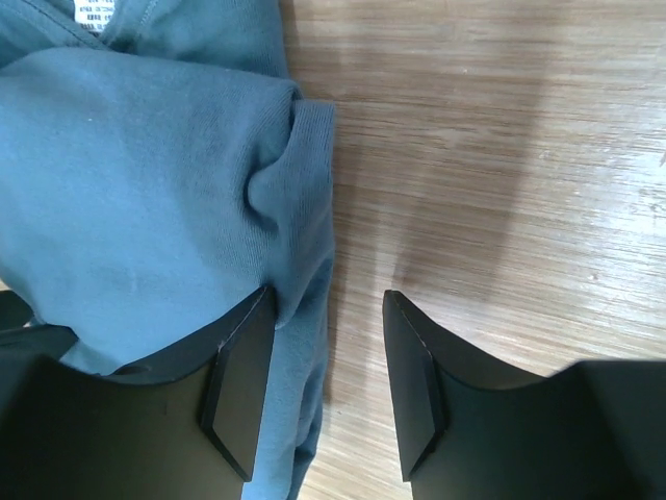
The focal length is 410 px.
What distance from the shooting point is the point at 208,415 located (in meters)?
0.072

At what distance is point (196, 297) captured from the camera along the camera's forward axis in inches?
6.20

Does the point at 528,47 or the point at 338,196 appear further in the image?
the point at 338,196

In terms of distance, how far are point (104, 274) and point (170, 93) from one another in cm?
8.5

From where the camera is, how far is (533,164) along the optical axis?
0.376 ft

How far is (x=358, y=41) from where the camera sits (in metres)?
0.118

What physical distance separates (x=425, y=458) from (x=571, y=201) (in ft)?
0.266

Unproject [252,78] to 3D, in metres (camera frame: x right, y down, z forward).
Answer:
(-0.025, -0.052, 0.123)

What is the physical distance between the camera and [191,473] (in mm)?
71

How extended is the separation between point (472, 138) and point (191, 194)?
0.292 ft

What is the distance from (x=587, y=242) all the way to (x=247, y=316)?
0.328 feet

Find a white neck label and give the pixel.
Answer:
(95, 14)

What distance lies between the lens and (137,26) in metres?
0.139

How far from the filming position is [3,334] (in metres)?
0.186

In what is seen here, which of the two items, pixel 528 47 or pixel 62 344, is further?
pixel 62 344

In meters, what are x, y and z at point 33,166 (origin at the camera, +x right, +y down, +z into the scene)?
(-0.107, -0.030, 0.144)

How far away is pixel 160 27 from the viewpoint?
13.6 cm
